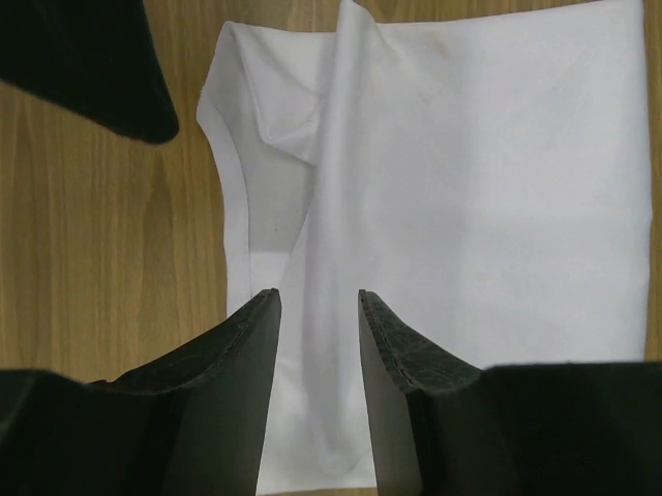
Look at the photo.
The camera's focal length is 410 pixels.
Input: Of the spot at (x=30, y=35) and the spot at (x=205, y=150), which one is farther from the camera?
Output: spot at (x=205, y=150)
Input: Estimate depth: the spot at (x=238, y=162). Report lengths in centimetres.
Output: 22.5
Input: How far from the camera would you say the spot at (x=332, y=394) is in centimetres?
Output: 22.7
Input: Estimate the true distance between the spot at (x=30, y=35) and the spot at (x=330, y=239). Report lengths in centimetres.
Output: 13.7
